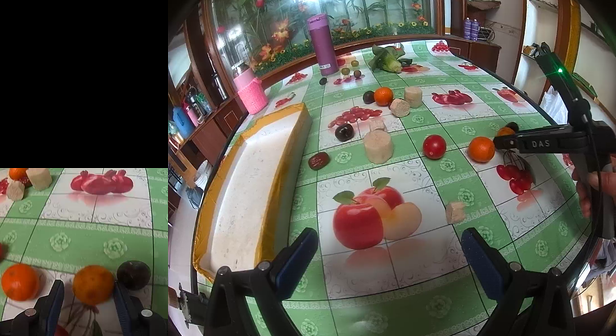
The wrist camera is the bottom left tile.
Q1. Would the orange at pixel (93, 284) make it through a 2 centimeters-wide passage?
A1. no

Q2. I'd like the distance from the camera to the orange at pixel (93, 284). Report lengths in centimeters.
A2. 10.3 centimeters

